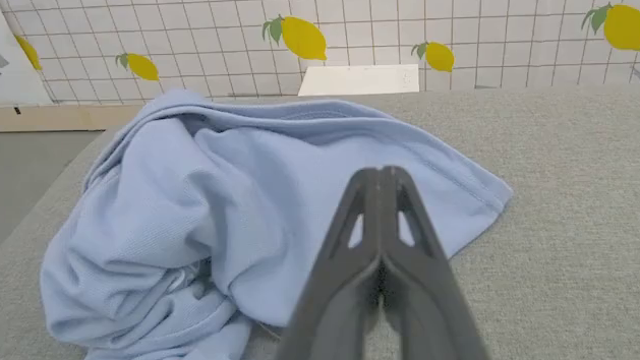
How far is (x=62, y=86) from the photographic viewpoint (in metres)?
1.034

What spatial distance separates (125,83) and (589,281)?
0.948 metres

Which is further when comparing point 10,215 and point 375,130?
point 10,215

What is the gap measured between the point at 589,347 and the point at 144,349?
200 mm

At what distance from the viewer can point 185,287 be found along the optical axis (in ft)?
0.793

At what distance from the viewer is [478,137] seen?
1.175 ft

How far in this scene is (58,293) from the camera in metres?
0.227

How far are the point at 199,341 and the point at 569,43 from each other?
82.1 centimetres

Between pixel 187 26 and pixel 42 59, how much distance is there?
31.4 cm

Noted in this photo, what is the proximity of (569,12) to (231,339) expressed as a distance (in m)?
0.796

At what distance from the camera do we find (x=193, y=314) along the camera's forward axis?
23.8 cm

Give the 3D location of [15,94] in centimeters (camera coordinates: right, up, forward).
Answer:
(-61.9, 17.7, 105.9)

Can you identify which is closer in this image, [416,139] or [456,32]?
[416,139]

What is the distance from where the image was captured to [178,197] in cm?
22.7

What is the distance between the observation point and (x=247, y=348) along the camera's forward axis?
25.2 cm

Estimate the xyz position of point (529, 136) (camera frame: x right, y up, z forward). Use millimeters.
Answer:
(150, 31, 352)

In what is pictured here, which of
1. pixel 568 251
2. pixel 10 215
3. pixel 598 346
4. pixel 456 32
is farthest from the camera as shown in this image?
pixel 10 215

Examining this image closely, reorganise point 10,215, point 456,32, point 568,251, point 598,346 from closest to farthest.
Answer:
point 598,346
point 568,251
point 456,32
point 10,215

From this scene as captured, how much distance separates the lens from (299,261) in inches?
9.75

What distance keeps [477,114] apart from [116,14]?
76.1cm

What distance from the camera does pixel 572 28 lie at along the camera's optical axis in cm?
81.0

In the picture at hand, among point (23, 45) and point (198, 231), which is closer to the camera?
point (198, 231)

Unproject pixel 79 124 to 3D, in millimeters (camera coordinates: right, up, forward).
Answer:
(-502, 118, 1089)
